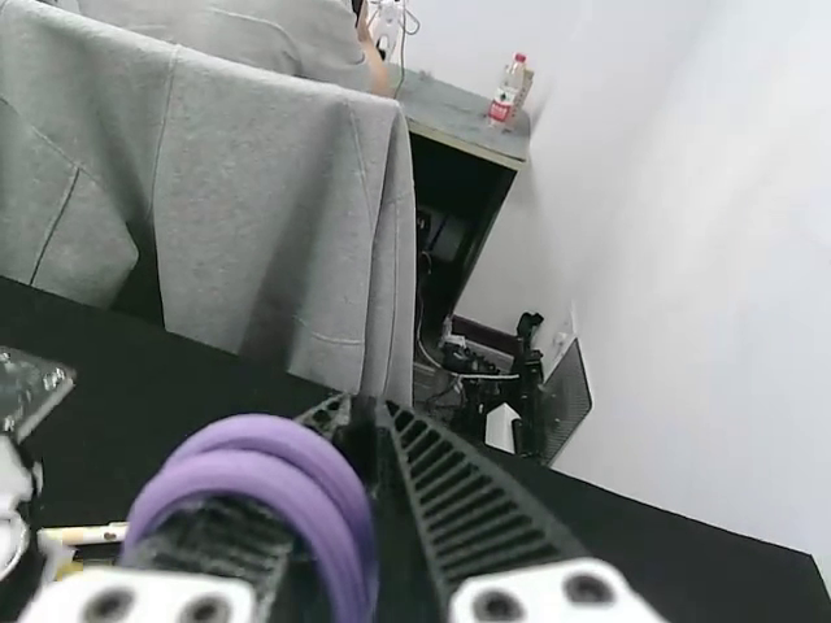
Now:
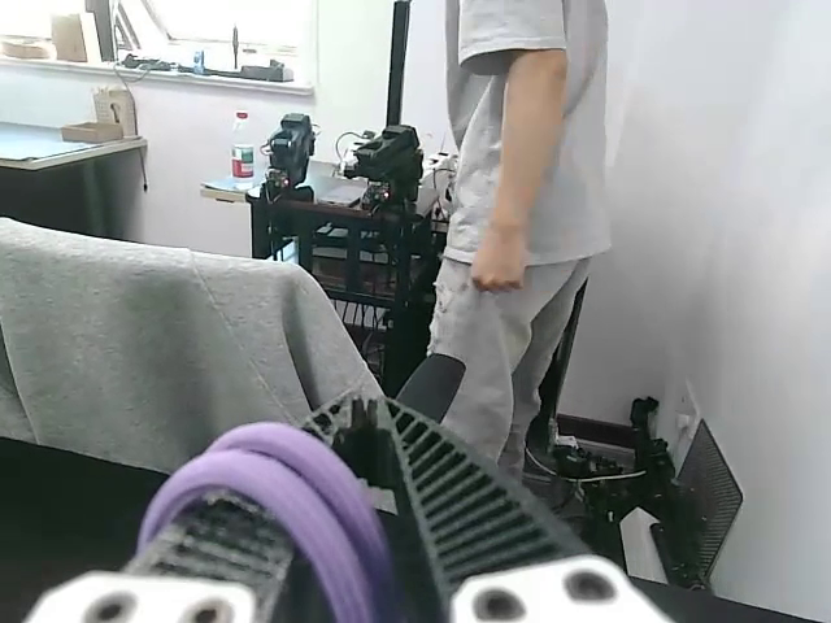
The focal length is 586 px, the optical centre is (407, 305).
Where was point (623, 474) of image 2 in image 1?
[500, 375]
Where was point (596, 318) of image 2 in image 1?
[506, 234]
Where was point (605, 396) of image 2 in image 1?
[499, 306]
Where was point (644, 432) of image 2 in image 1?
[525, 343]
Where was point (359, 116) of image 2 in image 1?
out of view
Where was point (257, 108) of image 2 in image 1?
out of view
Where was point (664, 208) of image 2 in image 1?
[590, 140]
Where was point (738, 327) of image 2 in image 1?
[624, 263]
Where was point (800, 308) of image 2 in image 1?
[678, 254]
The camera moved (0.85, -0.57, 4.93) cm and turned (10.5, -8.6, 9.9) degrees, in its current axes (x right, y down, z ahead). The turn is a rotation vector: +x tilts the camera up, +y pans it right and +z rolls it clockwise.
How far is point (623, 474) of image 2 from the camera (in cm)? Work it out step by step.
Same point in image 1: (500, 375)
Lens distortion: small
Corrected for the turn = (500, 375) rotated by (-10.5, 8.6, -9.9) degrees = (620, 466)
Disparity in y = 466 − 474 = -8 px, too small to triangulate
Depth by eye ≈ 150.9 cm
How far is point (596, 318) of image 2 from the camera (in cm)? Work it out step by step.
Same point in image 1: (506, 234)
Lens distortion: small
Corrected for the turn = (506, 234) rotated by (-10.5, 8.6, -9.9) degrees = (593, 317)
Disparity in x = 593 − 596 = -3 px, too small to triangulate
Depth by eye ≈ 175.7 cm
